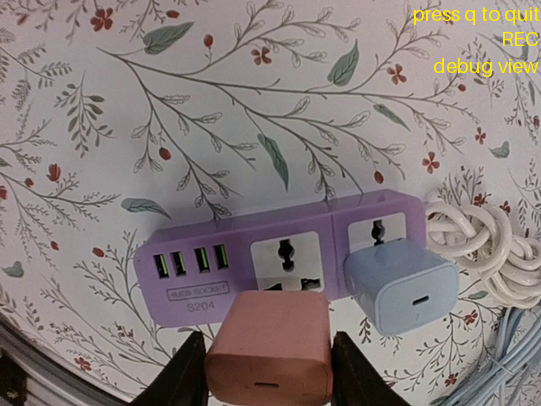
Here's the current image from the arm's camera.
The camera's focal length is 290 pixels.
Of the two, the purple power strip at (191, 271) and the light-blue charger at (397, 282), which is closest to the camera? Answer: The light-blue charger is closer to the camera.
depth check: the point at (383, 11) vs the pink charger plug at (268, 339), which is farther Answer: The point at (383, 11), by depth.
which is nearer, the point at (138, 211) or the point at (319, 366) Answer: I'd say the point at (319, 366).
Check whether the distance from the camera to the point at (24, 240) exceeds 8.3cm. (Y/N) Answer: Y
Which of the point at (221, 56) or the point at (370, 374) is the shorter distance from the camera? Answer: Pretty sure it's the point at (370, 374).
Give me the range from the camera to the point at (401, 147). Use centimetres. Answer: Its depth is about 16.8cm.
